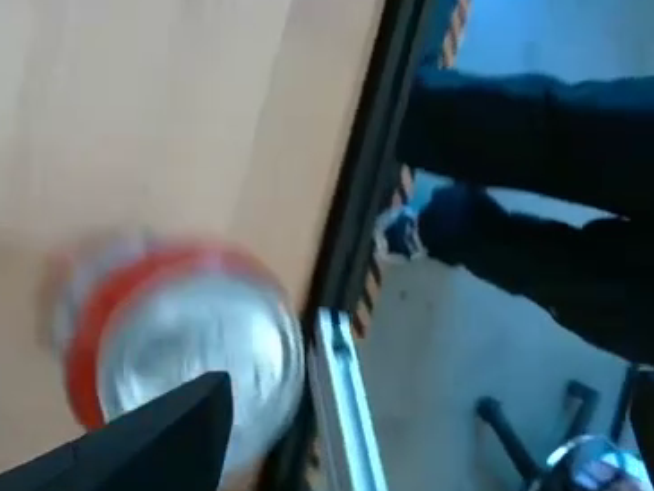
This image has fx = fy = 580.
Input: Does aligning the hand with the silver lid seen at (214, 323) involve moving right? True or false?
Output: False.
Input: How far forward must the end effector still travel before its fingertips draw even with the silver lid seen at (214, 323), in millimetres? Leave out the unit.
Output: 45
